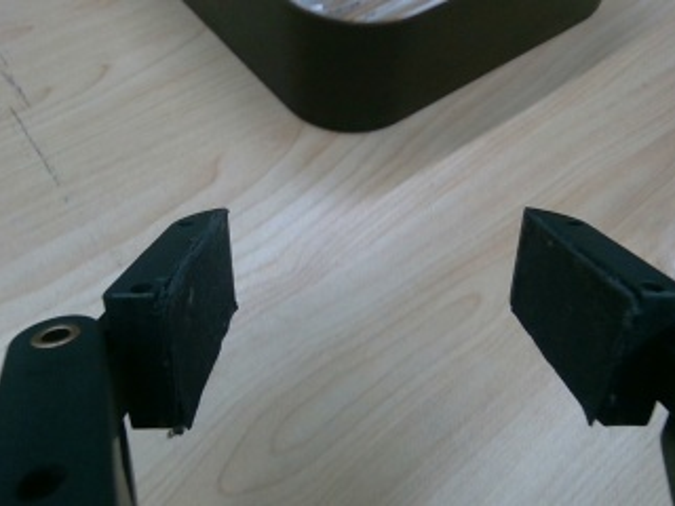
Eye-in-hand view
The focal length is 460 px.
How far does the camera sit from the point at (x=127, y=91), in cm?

25.0 centimetres

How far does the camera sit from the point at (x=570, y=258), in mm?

85 millimetres

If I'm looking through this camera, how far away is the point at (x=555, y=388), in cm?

18.0 centimetres

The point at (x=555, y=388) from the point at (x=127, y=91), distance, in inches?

10.1 inches

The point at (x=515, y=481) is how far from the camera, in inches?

6.4 inches

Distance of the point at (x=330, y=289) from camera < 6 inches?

No

